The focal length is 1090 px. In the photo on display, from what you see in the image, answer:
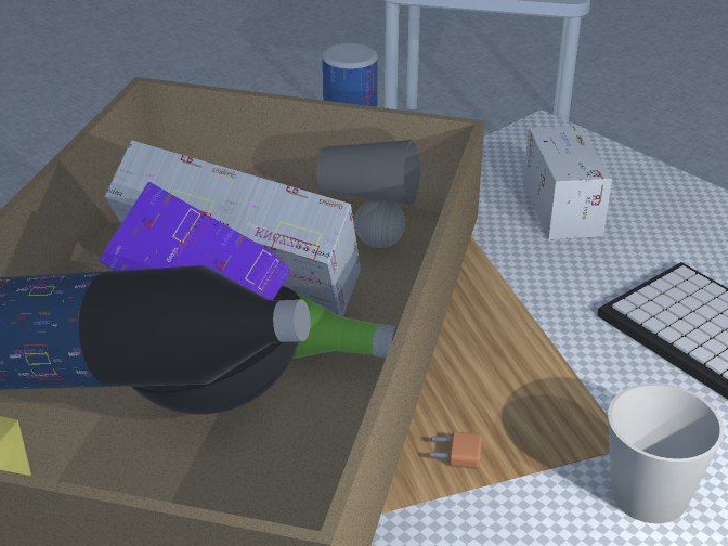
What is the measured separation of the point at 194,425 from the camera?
946mm

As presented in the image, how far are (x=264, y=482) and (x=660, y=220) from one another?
0.583 m

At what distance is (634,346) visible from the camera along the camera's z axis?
3.414ft

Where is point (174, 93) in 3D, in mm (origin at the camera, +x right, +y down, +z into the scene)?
(-212, -201, 1231)

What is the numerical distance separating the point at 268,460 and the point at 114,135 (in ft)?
1.497

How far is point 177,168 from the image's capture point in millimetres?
965

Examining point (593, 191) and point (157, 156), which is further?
point (593, 191)

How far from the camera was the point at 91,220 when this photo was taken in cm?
116.9

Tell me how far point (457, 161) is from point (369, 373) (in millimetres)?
299

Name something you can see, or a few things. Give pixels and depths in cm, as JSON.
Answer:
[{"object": "ball", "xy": [379, 223], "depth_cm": 113.5}, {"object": "charger", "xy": [460, 450], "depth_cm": 90.5}, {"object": "bottle", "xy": [100, 329], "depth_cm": 79.0}]

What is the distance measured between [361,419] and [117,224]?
1.350 ft

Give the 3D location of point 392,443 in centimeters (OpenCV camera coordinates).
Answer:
(2.3, 13.6, 87.0)

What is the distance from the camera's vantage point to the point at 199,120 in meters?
1.243

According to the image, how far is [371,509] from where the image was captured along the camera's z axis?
0.815 m

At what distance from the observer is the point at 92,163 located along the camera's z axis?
115.2 cm

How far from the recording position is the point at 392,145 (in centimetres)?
111.5

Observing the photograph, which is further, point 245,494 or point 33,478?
point 245,494

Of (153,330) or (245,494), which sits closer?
(153,330)
